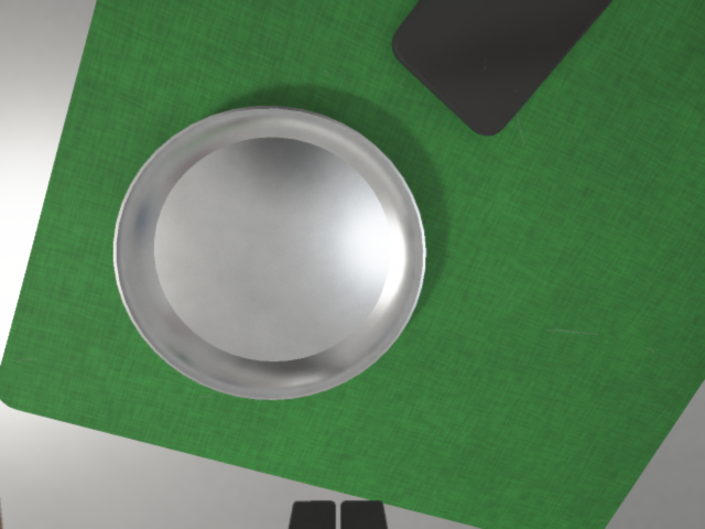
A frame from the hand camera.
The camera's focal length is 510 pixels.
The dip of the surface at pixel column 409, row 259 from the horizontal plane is 40°.
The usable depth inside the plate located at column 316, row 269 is 1.5 centimeters.
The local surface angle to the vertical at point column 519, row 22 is 90°.
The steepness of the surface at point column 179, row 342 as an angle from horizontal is 36°.
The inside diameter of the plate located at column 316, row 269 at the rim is 15.1 centimeters.
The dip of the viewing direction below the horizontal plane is 70°.
